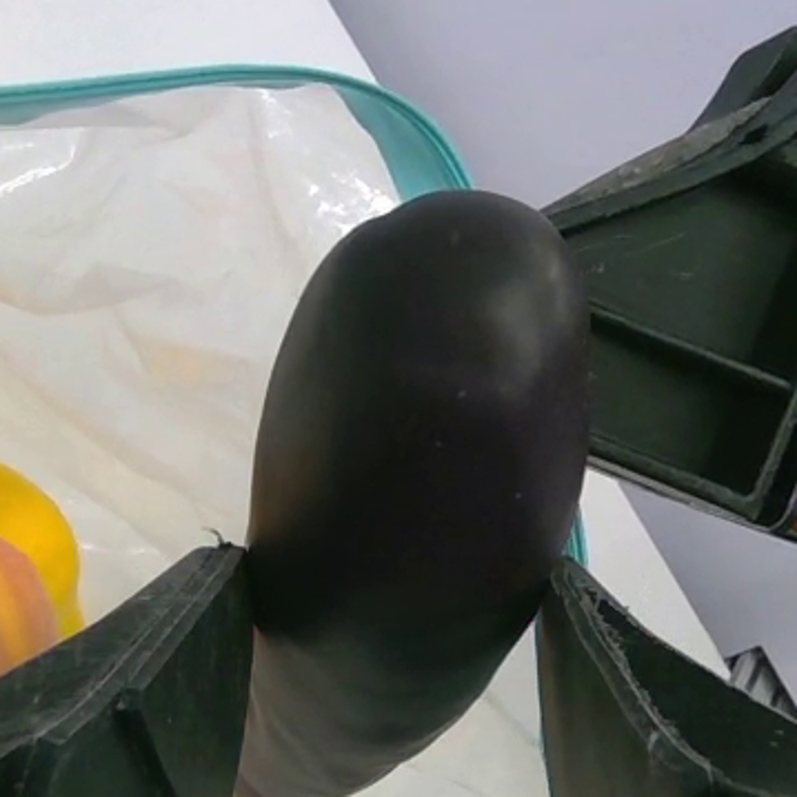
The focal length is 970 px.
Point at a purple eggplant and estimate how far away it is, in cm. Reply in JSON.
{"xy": [420, 449], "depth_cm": 11.3}
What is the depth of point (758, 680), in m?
0.788
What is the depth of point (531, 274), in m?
0.113
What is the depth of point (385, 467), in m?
0.115
